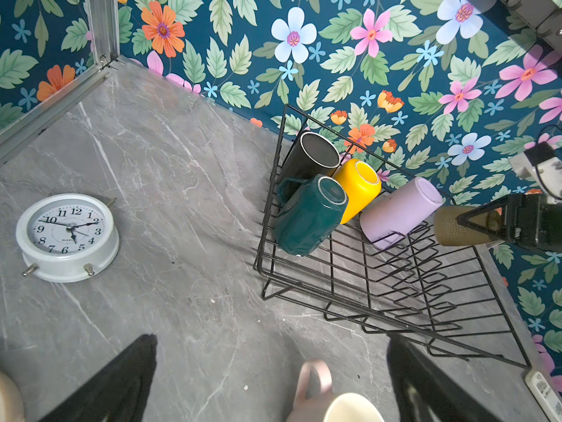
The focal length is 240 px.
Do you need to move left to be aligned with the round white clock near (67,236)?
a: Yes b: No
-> a
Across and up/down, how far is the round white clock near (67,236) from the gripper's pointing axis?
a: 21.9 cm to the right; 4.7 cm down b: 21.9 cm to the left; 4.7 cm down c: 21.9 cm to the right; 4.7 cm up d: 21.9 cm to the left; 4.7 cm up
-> b
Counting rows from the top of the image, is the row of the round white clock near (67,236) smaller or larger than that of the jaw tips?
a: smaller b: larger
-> a
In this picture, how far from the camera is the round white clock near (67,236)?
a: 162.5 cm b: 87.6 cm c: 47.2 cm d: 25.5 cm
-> d
